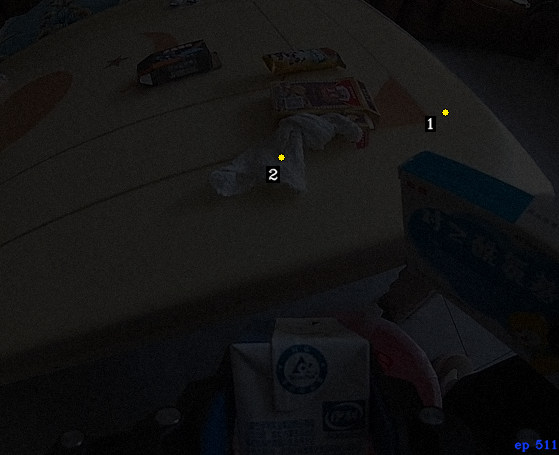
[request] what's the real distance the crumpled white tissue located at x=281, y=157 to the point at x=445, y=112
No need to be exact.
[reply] 217 millimeters
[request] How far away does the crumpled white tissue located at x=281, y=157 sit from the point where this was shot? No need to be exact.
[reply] 270 millimeters
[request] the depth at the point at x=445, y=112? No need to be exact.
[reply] 339 millimeters
